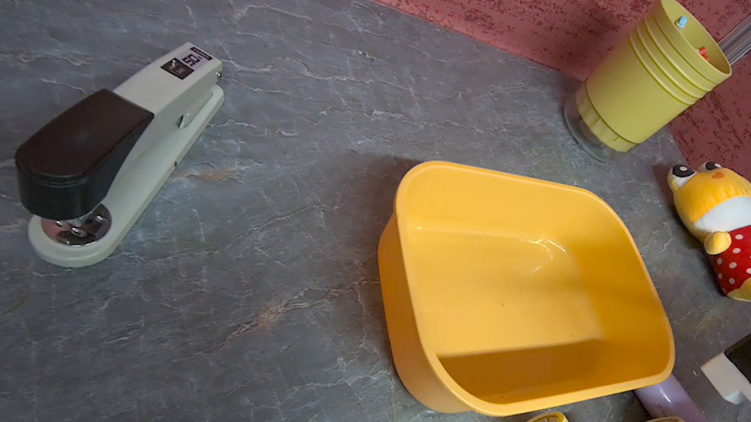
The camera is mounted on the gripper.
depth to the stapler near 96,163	18 centimetres.
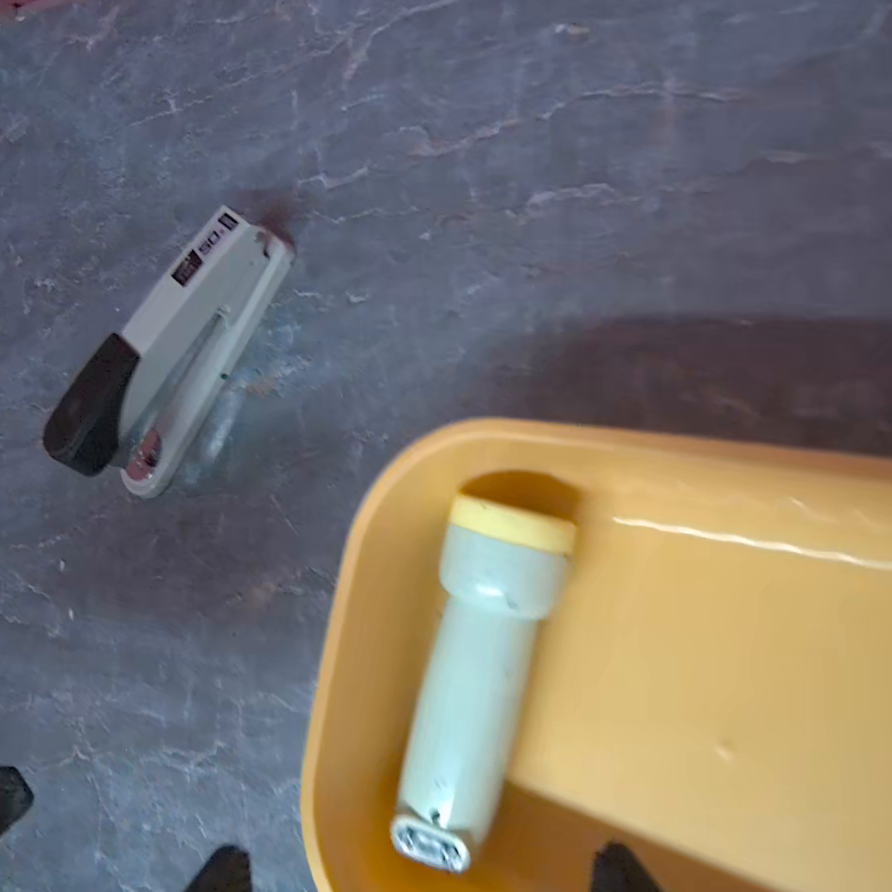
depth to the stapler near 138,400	34 centimetres.
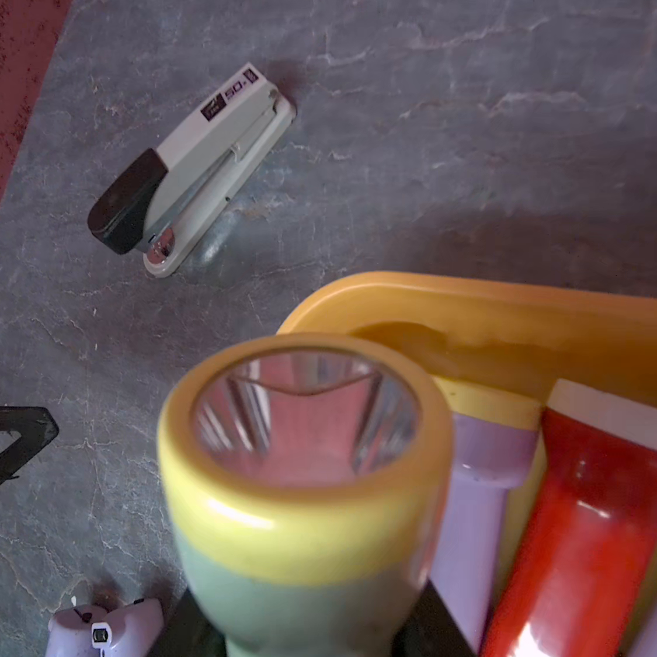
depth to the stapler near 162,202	26 centimetres.
